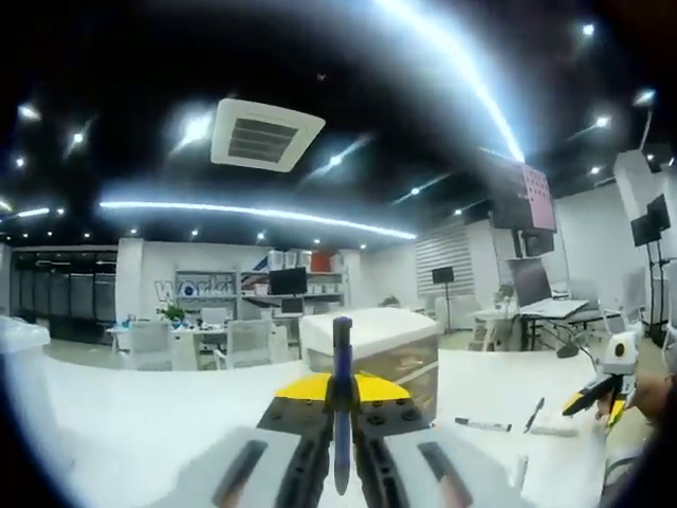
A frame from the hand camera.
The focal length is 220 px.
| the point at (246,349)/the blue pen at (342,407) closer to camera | the blue pen at (342,407) |
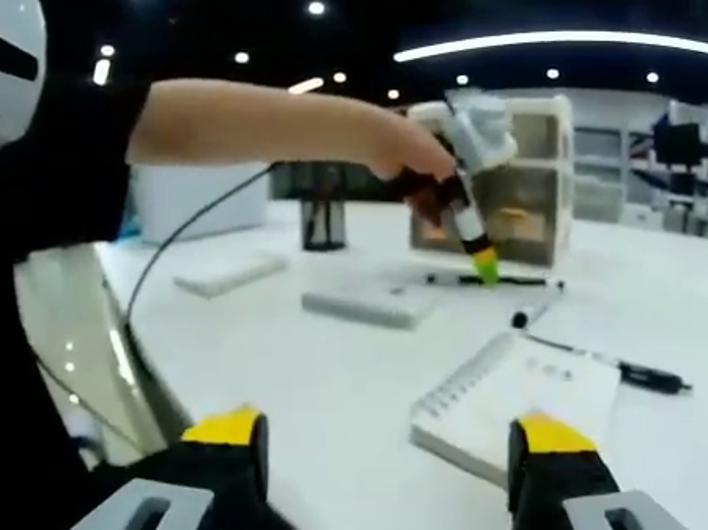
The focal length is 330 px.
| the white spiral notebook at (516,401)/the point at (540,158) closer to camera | the white spiral notebook at (516,401) |
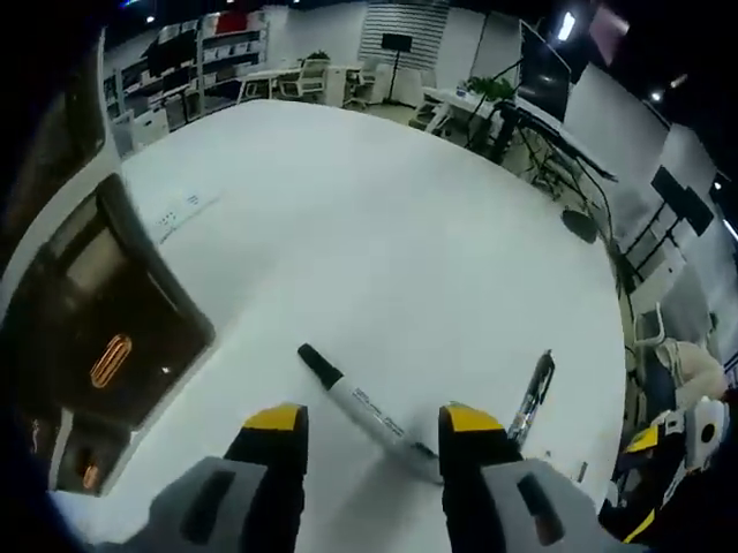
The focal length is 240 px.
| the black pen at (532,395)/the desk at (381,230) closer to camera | the black pen |
